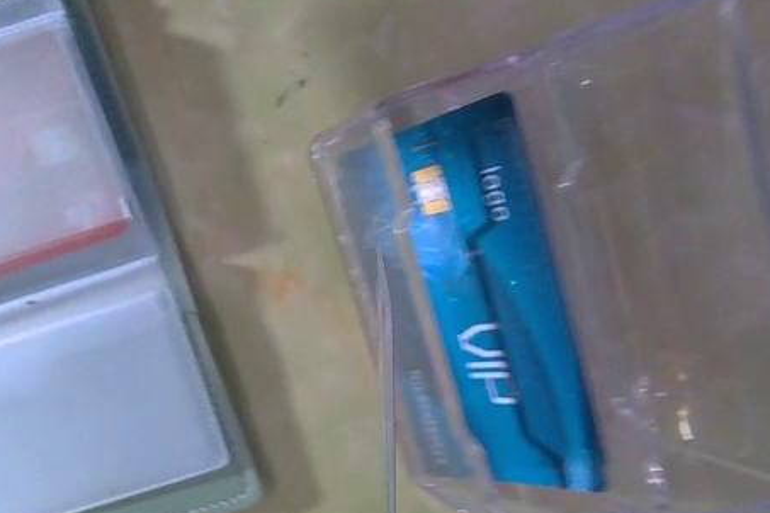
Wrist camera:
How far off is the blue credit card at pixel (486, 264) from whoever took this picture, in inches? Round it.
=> roughly 6 in
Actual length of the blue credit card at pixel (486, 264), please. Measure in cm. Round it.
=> roughly 9 cm
